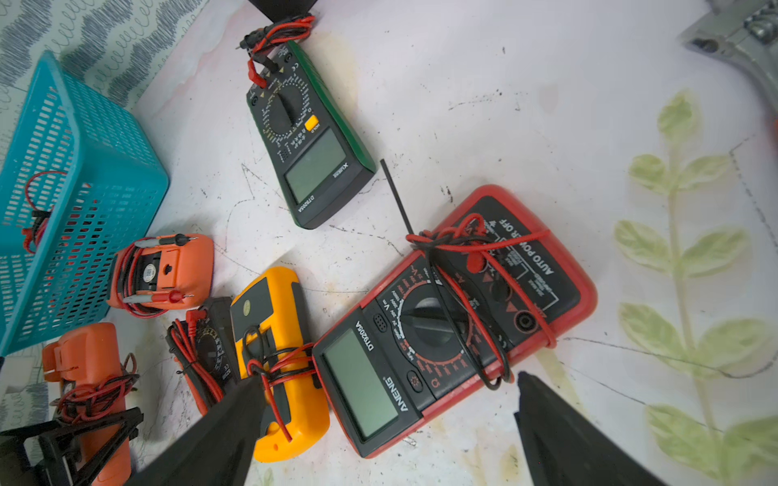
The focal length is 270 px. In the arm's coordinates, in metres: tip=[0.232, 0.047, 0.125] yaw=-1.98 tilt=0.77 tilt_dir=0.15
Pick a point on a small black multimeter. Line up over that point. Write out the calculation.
Small black multimeter: pixel (322, 160)
Where the gripper would land: (447, 348)
Gap right in the image ≈ -0.105 m
Gap up in the image ≈ 0.134 m
Image right, in the arm's axes = (cos(yaw), sin(yaw)) = (cos(-1.98), sin(-1.98)) = (-0.398, -0.917)
Image up, in the arm's axes = (-sin(yaw), cos(yaw)) = (0.917, -0.398)
Move = gap right × image right + gap up × image up = -0.105 × (-0.398, -0.917) + 0.134 × (0.917, -0.398) = (0.165, 0.043) m
New position = tip + move = (0.232, 0.047) + (0.165, 0.043) = (0.397, 0.090) m
Distance to move = √(0.165² + 0.043²) = 0.171 m
Already lined up (within 0.02 m)? 0.171 ≥ 0.02, so no
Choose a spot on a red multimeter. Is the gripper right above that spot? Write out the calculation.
Red multimeter: pixel (395, 368)
Where the gripper would land: (447, 348)
Gap right in the image ≈ -0.036 m
Gap up in the image ≈ -0.016 m
Image right, in the arm's axes = (cos(yaw), sin(yaw)) = (cos(-1.98), sin(-1.98)) = (-0.398, -0.917)
Image up, in the arm's axes = (-sin(yaw), cos(yaw)) = (0.917, -0.398)
Move = gap right × image right + gap up × image up = -0.036 × (-0.398, -0.917) + (-0.016) × (0.917, -0.398) = (0.000, 0.039) m
New position = tip + move = (0.232, 0.047) + (0.000, 0.039) = (0.232, 0.086) m
Distance to move = √(0.000² + 0.039²) = 0.039 m
Lined up (within 0.02 m)? 0.039 ≥ 0.02, so no
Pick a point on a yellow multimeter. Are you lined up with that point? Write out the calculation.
Yellow multimeter: pixel (268, 312)
Where the gripper would land: (447, 348)
Gap right in the image ≈ -0.154 m
Gap up in the image ≈ 0.013 m
Image right, in the arm's axes = (cos(yaw), sin(yaw)) = (cos(-1.98), sin(-1.98)) = (-0.398, -0.917)
Image up, in the arm's axes = (-sin(yaw), cos(yaw)) = (0.917, -0.398)
Move = gap right × image right + gap up × image up = -0.154 × (-0.398, -0.917) + 0.013 × (0.917, -0.398) = (0.073, 0.136) m
New position = tip + move = (0.232, 0.047) + (0.073, 0.136) = (0.305, 0.183) m
Distance to move = √(0.073² + 0.136²) = 0.154 m
Lined up (within 0.02 m)? 0.154 ≥ 0.02, so no
